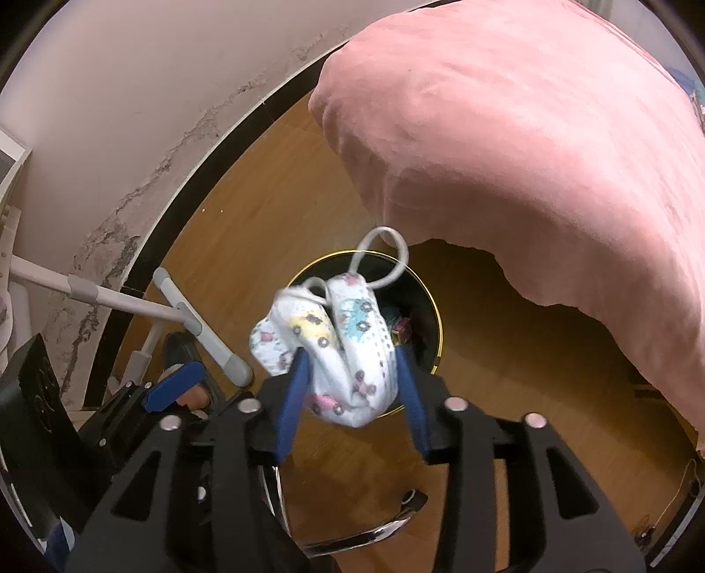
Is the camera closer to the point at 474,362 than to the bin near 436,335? no
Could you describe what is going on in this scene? A black gripper with blue tips holds a white printed cloth item with loops over a round, dark bin on a wooden floor. A pink cover hangs over a piece of furniture on the right, and a pale wall with a marbled lower strip and dark trim runs along the left. White metal legs and part of a shiny chair-like base are also visible.
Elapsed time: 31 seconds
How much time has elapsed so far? 31 seconds
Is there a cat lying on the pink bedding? No, there's no cat there.
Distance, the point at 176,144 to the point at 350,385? 0.833 metres
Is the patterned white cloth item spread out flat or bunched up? It is bunched up and folded in on itself.
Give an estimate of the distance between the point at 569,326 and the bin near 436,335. 0.446 metres
